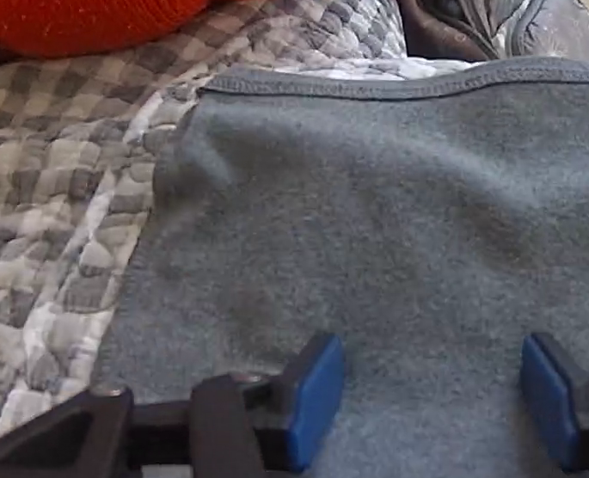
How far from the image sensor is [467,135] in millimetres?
211

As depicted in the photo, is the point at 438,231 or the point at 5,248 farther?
the point at 5,248

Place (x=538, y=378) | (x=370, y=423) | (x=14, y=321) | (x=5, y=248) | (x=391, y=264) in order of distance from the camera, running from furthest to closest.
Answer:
(x=5, y=248) → (x=14, y=321) → (x=391, y=264) → (x=370, y=423) → (x=538, y=378)

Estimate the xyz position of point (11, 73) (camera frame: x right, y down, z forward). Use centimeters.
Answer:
(-16.5, -8.9, 33.3)

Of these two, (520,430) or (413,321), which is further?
(413,321)

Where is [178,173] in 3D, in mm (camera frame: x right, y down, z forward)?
(-40, -22, 215)

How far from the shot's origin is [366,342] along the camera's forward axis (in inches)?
6.35

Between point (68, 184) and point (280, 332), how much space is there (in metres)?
0.133

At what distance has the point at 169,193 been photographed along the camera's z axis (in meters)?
0.214

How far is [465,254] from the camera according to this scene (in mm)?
176

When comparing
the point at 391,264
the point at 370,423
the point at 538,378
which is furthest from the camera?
the point at 391,264

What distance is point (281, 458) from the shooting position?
10.5 cm

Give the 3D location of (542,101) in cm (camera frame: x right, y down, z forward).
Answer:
(8.6, -4.9, 21.0)

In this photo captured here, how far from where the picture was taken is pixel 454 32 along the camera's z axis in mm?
543

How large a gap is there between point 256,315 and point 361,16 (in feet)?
1.062

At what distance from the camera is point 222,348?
0.559ft

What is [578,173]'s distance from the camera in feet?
0.621

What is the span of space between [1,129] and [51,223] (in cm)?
10.4

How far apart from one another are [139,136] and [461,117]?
127mm

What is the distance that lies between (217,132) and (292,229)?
5.6cm

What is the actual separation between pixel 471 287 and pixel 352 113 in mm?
84

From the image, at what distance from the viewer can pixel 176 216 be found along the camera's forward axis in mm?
209

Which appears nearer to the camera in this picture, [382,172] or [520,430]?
[520,430]
